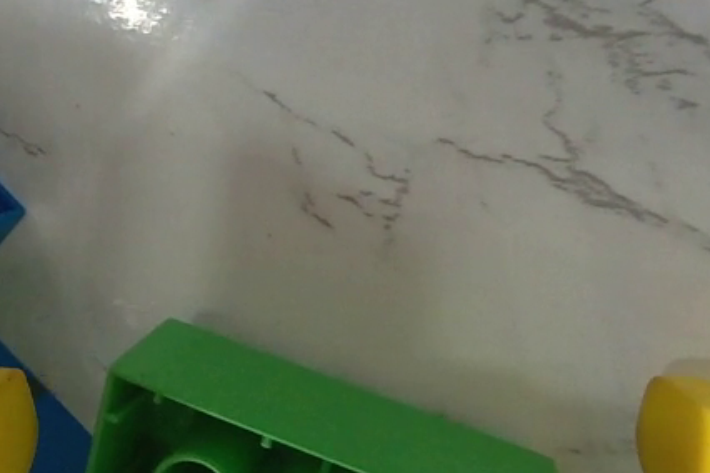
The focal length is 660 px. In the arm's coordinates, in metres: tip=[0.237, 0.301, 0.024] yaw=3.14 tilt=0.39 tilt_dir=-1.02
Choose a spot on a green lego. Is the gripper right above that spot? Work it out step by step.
Green lego: at (230, 448)
Where the gripper would land: (343, 394)
Error right in the image ≈ -0.016 m
Error up in the image ≈ -0.007 m
Image right, in the arm's axes = (cos(yaw), sin(yaw)) = (cos(3.14), sin(3.14)) = (-1.000, 0.002)
Image up, in the arm's axes = (-sin(yaw), cos(yaw)) = (-0.002, -1.000)
Move = error right × image right + error up × image up = -0.016 × (-1.000, 0.002) + (-0.007) × (-0.002, -1.000) = (0.016, 0.007) m
Target = tip + move = (0.237, 0.301) + (0.016, 0.007) = (0.253, 0.308) m
Distance to move = √(0.016² + 0.007²) = 0.017 m
Lined up (within 0.02 m)? 0.017 < 0.02, so yes
